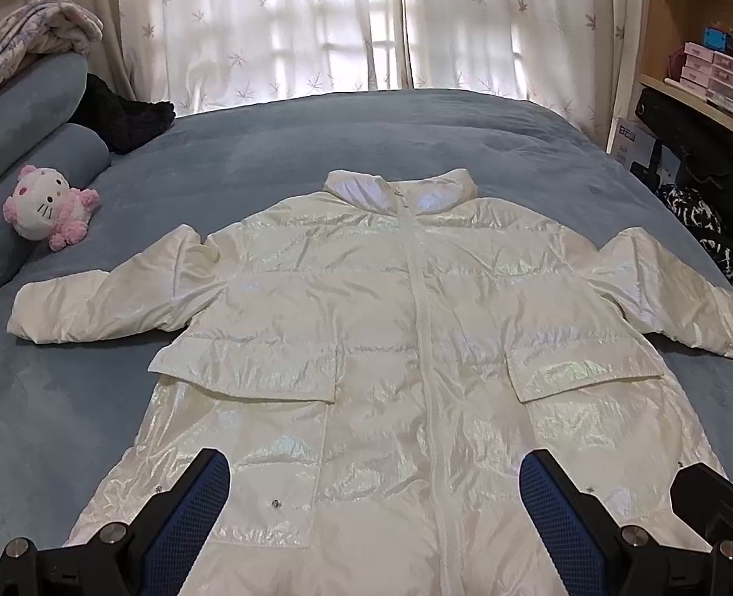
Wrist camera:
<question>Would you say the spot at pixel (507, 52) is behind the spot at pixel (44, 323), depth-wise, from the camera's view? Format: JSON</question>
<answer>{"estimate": true}</answer>
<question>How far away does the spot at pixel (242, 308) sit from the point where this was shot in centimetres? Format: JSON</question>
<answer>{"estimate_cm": 40.8}</answer>
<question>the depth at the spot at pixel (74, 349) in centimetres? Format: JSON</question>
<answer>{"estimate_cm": 40.5}</answer>
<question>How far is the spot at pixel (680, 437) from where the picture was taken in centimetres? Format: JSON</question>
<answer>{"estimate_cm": 25.5}</answer>
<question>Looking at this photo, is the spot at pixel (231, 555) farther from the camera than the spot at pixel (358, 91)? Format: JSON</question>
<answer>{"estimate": false}</answer>
